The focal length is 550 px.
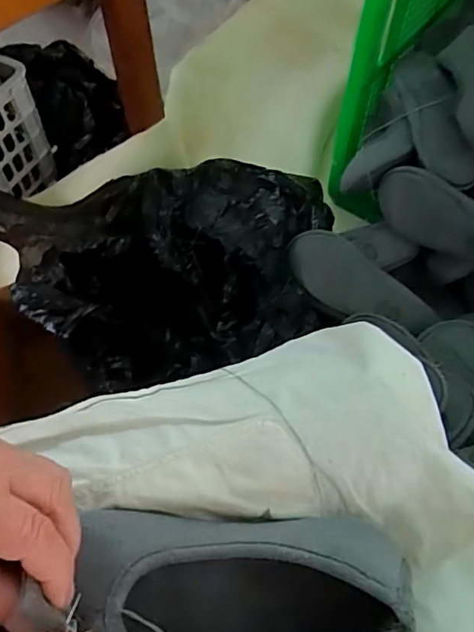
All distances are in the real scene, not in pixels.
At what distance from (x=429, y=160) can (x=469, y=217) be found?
104 millimetres

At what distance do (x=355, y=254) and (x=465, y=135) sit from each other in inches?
8.55

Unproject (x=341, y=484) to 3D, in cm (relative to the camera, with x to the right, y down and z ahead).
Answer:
(6.6, 10.7, 35.2)

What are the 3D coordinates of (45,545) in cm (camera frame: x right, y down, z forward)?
(-8.7, 10.3, 24.6)

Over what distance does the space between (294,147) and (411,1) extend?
0.992 ft

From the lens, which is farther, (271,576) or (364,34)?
(364,34)

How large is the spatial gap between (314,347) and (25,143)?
0.703 metres

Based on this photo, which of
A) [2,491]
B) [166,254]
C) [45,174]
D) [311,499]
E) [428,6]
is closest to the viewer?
[2,491]

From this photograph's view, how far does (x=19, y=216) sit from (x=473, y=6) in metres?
0.804

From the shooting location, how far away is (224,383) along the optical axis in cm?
38.9

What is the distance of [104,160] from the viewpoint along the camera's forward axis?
788 mm

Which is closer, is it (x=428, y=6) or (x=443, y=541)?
(x=443, y=541)

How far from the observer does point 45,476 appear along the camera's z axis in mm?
268

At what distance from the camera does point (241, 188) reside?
813mm

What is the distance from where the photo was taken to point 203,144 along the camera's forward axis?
1062mm

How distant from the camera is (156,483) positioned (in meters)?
0.335

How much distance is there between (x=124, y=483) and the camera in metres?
0.334

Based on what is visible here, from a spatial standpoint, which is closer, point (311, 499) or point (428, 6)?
point (311, 499)

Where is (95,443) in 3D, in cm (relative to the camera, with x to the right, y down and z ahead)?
(-9.2, 8.2, 35.2)

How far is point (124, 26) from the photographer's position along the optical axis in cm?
67.7

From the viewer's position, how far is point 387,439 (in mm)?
359

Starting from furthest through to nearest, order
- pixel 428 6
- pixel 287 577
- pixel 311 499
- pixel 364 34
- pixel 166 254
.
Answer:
1. pixel 428 6
2. pixel 364 34
3. pixel 166 254
4. pixel 311 499
5. pixel 287 577

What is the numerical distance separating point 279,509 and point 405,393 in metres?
0.115
